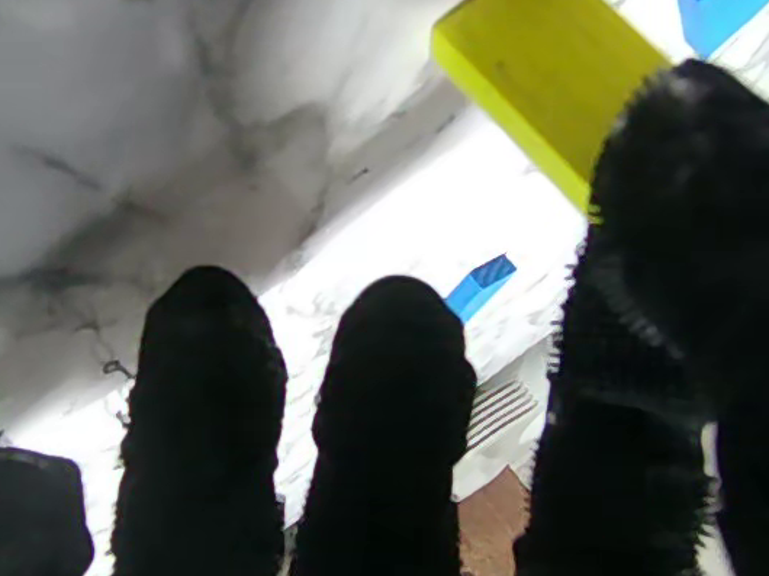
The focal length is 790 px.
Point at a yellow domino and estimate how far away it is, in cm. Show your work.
Pixel: (544, 66)
Endpoints: (502, 129), (619, 12)
Span in pixels = sqrt((619 - 502)^2 + (129 - 12)^2) = 165 px
Real span: about 2.1 cm
Depth = focal length * real span / span in pixels = 790 * 2.1 / 165 = 10.1 cm
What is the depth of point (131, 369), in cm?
13.3
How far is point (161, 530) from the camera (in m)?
0.087
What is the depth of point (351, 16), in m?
0.089
